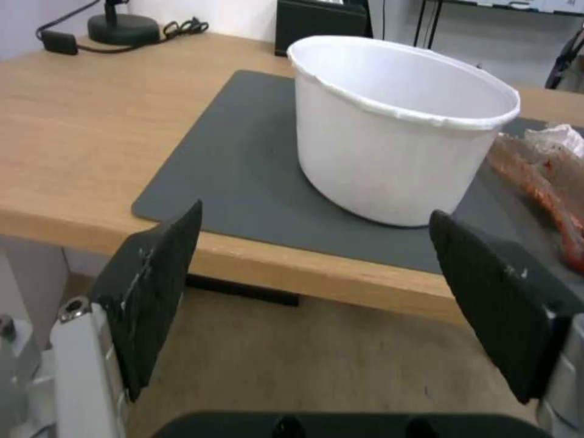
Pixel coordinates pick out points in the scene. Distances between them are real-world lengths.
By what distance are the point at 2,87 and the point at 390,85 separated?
1.779 feet

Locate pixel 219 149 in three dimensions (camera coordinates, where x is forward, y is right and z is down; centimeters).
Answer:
(35.3, -8.6, -6.2)

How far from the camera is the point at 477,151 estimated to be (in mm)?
251

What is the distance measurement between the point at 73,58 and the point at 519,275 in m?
0.678

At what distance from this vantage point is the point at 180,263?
106 millimetres

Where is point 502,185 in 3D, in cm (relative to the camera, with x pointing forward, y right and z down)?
(36.2, 26.0, -3.0)

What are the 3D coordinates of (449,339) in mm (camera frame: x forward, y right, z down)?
(1205, 648, 374)

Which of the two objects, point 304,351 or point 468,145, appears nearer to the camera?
point 468,145

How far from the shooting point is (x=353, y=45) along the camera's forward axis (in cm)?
38.9

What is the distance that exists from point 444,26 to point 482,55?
0.419 metres

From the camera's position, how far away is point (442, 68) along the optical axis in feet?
1.173

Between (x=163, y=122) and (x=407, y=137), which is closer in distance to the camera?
(x=407, y=137)

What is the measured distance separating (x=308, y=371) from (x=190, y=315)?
48.3 cm

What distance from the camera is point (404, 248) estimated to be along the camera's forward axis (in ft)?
0.886

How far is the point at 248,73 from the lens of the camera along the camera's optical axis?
560 mm

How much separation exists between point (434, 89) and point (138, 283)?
381 mm

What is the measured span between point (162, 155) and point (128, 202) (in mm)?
75

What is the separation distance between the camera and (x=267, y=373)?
1020 millimetres

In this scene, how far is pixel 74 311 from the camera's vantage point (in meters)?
0.073

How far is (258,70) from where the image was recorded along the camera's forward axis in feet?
1.924

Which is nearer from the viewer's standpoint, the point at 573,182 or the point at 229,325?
the point at 573,182

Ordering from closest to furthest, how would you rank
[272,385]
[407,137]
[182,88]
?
[407,137]
[182,88]
[272,385]

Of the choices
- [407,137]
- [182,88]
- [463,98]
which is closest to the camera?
[407,137]
